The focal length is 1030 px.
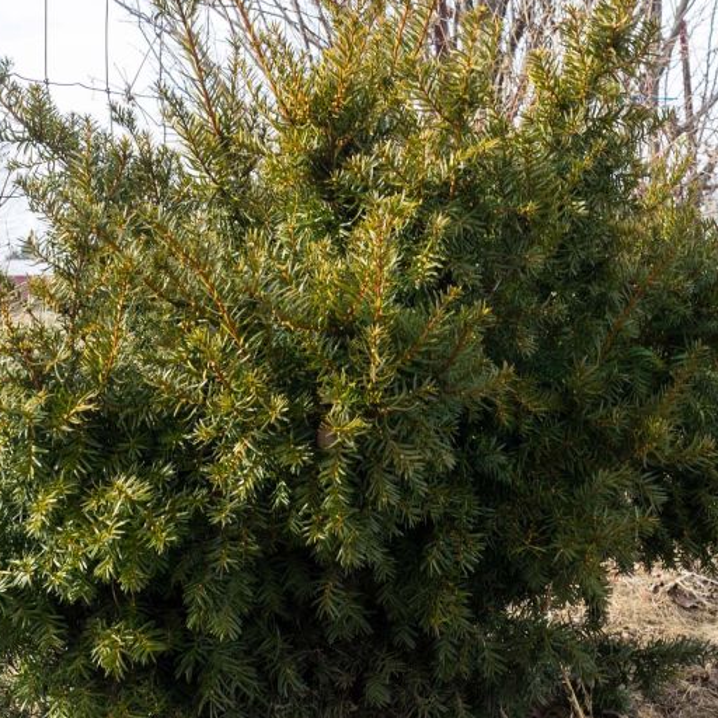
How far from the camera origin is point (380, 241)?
2104mm

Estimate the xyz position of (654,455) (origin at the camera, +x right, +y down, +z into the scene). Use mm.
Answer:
(772, 251, 2672)

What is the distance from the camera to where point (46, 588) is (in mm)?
2327

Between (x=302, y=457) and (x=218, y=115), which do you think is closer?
(x=302, y=457)

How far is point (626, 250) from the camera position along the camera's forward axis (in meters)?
2.79

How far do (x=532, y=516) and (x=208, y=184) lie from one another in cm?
118

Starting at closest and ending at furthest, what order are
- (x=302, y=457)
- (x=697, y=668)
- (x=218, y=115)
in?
(x=302, y=457)
(x=218, y=115)
(x=697, y=668)

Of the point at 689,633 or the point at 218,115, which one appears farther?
the point at 689,633

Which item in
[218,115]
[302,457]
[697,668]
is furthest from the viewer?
[697,668]

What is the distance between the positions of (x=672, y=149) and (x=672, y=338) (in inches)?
46.1

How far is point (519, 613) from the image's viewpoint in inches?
115

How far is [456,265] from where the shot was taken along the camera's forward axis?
94.6 inches

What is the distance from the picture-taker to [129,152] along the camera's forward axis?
276cm

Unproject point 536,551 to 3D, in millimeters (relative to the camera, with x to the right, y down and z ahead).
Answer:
(449, 488, 2577)

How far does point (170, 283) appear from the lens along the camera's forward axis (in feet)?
7.42

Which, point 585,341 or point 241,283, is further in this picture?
point 585,341

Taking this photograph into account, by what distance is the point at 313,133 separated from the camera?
8.31 feet

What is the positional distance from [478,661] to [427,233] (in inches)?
44.9

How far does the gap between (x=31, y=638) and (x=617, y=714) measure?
1990mm

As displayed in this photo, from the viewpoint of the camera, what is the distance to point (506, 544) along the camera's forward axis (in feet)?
8.56

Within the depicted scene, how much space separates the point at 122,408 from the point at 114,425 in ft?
0.24

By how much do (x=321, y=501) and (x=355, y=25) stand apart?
1.13m

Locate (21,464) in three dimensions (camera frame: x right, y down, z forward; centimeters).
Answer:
(-77, 24, 235)
